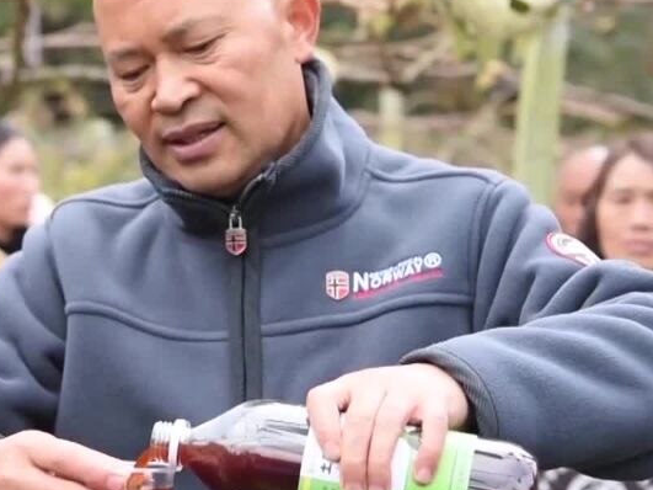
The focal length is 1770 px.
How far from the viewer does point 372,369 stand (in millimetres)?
1476

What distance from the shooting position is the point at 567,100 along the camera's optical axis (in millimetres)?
8424

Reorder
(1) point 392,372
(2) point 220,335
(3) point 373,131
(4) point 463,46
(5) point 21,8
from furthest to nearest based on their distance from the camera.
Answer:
(3) point 373,131 → (5) point 21,8 → (4) point 463,46 → (2) point 220,335 → (1) point 392,372

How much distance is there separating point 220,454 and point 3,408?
0.30 m

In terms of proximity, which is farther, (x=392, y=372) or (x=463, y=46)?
(x=463, y=46)

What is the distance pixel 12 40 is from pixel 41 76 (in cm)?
58

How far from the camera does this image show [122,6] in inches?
67.5

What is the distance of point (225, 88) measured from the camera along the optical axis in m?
1.73

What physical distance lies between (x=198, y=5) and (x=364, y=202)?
11.1 inches

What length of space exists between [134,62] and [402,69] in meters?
5.48

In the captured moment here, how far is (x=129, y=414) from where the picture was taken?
1789 mm

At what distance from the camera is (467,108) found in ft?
30.7

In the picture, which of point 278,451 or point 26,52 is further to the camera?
point 26,52

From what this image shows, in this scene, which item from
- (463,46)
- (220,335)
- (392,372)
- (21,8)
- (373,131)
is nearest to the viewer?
(392,372)

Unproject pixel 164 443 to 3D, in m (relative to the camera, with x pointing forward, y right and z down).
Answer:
(1.62, -0.15, 0.18)

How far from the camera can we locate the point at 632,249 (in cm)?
373

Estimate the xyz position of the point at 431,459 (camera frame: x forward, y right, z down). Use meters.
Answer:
(1.46, 0.08, 0.17)

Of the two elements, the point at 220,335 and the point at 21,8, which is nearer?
the point at 220,335

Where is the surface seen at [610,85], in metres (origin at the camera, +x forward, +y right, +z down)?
(17.94, 2.84, -1.60)

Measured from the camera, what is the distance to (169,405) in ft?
5.78

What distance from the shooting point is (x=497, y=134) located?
10.5 meters

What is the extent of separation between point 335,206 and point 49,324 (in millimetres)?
332

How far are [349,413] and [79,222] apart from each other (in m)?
0.58
